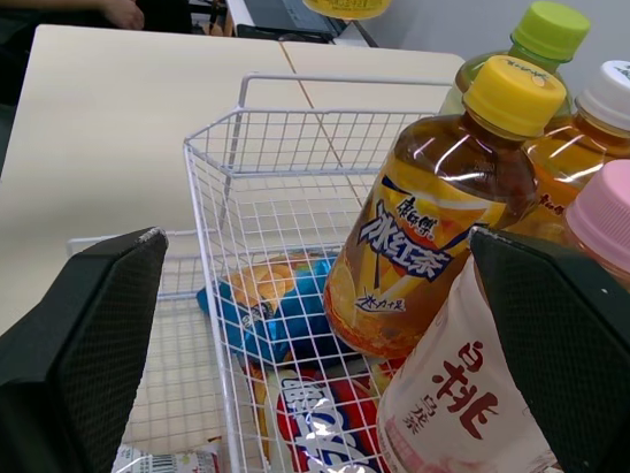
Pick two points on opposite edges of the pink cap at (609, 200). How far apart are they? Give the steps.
Physical size ~ 3.0 cm
Opposite edges: (609, 162), (609, 261)
Size in the image = 261 - 162 = 99 px
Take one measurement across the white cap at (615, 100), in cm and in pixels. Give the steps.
Physical size ~ 2.9 cm
Opposite edges: (615, 61), (615, 127)
Size in the image = 127 - 61 = 66 px
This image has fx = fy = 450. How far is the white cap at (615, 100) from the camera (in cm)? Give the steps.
Distance from the camera = focal length * physical size / size in the image = 450 * 2.9 / 66 = 19.8 cm
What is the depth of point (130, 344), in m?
0.08
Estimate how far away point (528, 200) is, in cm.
18.7
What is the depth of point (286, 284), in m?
0.33
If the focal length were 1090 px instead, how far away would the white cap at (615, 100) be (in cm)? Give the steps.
Distance from the camera = focal length * physical size / size in the image = 1090 * 2.9 / 66 = 47.9 cm
